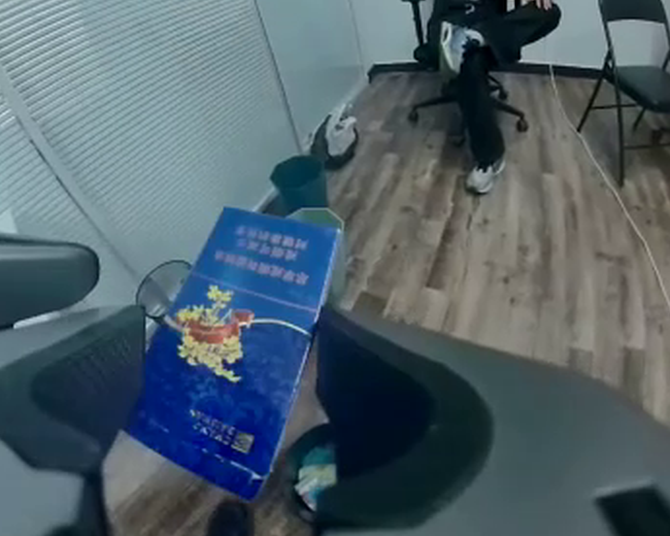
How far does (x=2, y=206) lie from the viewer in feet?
1.468

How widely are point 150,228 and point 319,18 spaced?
153.8 centimetres

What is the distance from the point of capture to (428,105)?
1.626 m

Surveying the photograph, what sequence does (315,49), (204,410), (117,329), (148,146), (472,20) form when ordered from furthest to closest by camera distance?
1. (315,49)
2. (472,20)
3. (148,146)
4. (204,410)
5. (117,329)

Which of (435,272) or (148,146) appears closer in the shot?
(148,146)

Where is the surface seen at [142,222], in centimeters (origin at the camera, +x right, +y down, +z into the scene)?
(-65.7, -12.7, 87.1)

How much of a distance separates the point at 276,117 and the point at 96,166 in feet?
3.030

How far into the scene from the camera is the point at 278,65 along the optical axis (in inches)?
46.71

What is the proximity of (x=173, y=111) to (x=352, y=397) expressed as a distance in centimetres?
106.3

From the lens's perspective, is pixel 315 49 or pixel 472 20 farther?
pixel 315 49

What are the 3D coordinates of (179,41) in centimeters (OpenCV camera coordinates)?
(-50.0, -76.4, 70.3)

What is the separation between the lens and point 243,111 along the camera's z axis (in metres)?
1.099

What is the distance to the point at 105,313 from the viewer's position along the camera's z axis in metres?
0.073

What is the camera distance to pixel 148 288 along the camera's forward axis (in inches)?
37.33

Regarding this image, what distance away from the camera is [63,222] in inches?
24.51

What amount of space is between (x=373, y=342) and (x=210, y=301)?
58 mm

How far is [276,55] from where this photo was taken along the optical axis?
3.764 feet
